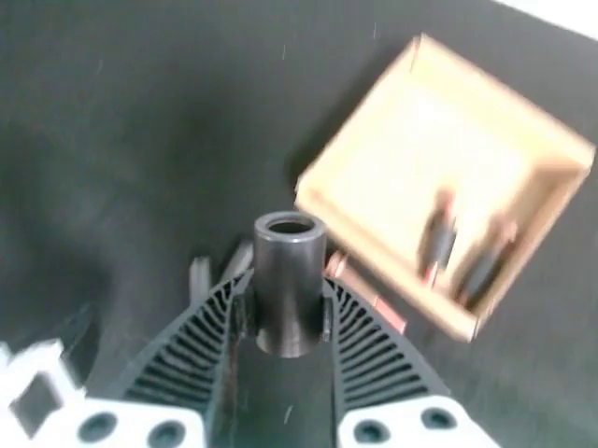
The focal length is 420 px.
To grasp the upright dark cylindrical sleeve, what opening width is needed? Give it in inches. Answer: 0.8 inches
What's the overall length of the upright dark cylindrical sleeve? Give it in inches. Answer: 1.8 inches
Depth check: which is nearer the camera, the upright dark cylindrical sleeve or the open tan cardboard box? Answer: the upright dark cylindrical sleeve
